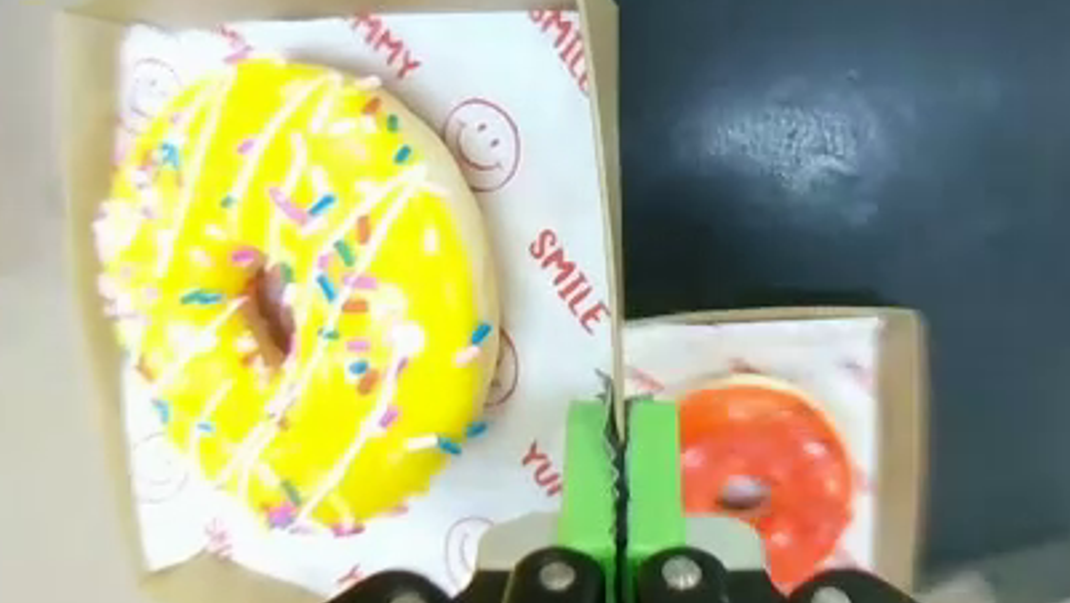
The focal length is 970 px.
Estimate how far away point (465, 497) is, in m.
0.180
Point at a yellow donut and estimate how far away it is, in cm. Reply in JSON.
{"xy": [289, 230], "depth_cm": 17.1}
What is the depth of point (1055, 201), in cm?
37.2
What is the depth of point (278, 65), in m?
0.172
